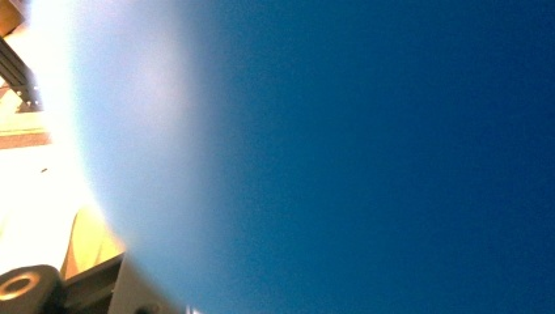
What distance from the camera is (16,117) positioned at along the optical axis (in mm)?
1410

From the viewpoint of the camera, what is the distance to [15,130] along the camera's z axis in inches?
53.16

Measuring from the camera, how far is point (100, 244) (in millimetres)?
345
